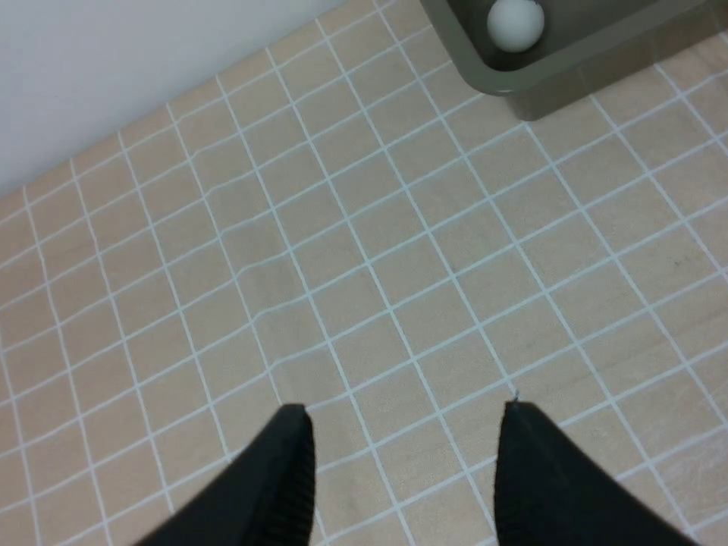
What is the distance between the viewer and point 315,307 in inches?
18.92

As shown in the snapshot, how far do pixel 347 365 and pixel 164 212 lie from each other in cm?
20.4

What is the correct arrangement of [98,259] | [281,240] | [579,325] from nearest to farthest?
[579,325] → [281,240] → [98,259]

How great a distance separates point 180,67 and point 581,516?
56.4 centimetres

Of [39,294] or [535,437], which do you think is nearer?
[535,437]

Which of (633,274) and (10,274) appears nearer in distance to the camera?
(633,274)

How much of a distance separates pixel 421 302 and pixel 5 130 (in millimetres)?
368

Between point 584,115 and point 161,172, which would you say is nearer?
point 584,115

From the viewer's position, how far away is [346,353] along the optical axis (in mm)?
461

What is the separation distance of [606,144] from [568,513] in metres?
0.421

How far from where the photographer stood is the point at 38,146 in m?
0.591

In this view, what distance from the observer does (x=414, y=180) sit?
1.619ft

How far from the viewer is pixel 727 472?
0.370 metres

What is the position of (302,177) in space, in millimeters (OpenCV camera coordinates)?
(-47, -73, 523)

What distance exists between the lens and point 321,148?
527 mm

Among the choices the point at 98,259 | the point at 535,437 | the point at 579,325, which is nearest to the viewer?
the point at 535,437

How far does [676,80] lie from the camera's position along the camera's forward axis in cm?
46.1

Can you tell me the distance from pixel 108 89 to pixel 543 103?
34.7 cm

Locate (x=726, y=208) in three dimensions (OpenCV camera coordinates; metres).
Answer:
(0.226, -0.040, 0.422)

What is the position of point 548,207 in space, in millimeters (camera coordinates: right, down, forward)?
(124, -44, 456)

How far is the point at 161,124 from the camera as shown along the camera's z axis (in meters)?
0.582

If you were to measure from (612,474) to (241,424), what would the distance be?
238 mm

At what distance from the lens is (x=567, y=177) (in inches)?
18.09
